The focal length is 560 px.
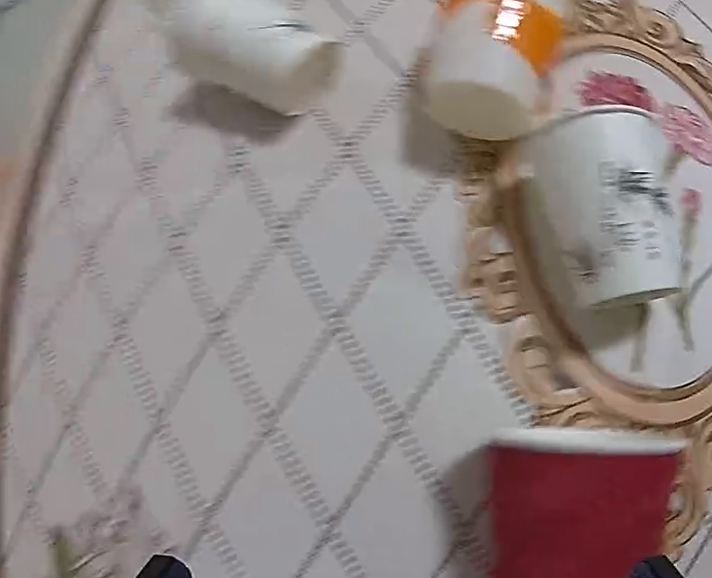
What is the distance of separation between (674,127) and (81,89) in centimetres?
42.5

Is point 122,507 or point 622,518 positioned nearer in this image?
point 622,518

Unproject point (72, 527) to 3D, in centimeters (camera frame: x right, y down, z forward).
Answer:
(-17.5, 13.3, 28.0)

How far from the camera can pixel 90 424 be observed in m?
0.297

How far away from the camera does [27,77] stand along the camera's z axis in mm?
418

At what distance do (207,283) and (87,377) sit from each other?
95 millimetres

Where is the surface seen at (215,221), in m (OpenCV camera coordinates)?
(-0.083, -0.042, 0.321)

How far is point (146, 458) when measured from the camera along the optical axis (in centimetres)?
28.4

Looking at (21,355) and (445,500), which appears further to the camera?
(21,355)

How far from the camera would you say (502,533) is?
19.6 centimetres

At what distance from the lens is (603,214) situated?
0.225 m

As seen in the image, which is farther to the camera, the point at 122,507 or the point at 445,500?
the point at 122,507

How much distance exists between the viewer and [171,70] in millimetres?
371

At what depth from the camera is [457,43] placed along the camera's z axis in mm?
260

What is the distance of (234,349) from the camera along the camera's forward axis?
11.57 inches

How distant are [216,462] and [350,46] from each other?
272 mm

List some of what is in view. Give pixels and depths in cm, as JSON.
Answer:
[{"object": "orange-and-white cup", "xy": [489, 55], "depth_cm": 25.3}, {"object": "red cup", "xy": [570, 555], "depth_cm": 17.1}, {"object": "white printed cup", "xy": [611, 208], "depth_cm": 22.3}, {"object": "small white cup", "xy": [254, 46], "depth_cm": 29.2}, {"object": "desk", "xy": [259, 348], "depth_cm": 29.1}]

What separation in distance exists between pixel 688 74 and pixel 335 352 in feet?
0.967
